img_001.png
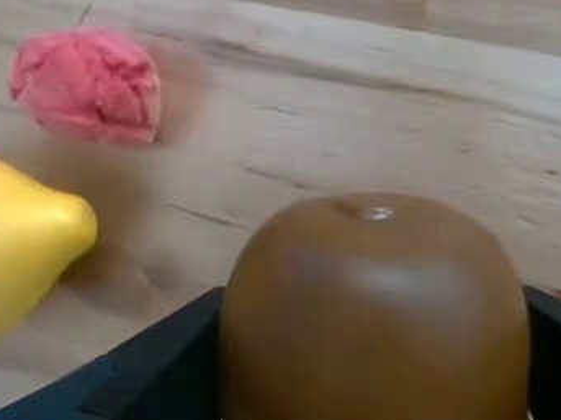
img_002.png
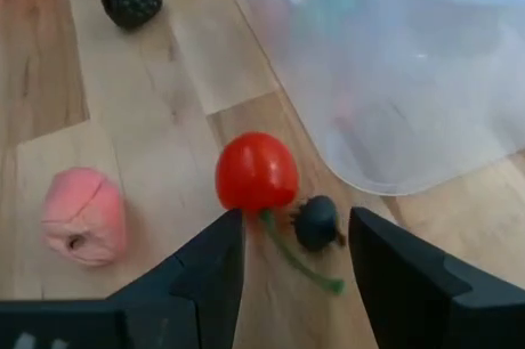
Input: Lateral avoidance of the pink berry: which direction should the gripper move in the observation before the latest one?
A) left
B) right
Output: B)
